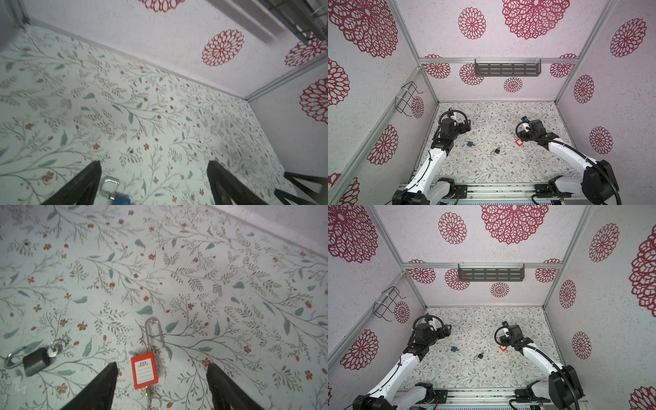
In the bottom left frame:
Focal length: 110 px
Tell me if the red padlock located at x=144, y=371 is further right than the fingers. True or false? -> False.
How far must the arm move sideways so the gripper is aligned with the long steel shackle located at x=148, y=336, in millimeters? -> Left 25 millimeters.
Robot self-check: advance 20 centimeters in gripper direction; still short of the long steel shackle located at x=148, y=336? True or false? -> False.
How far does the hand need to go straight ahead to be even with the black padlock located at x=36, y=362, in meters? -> 0.066 meters.
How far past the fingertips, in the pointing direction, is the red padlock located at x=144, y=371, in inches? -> 2.4 inches.
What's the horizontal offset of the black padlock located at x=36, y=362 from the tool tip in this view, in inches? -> Left 8.0 inches.
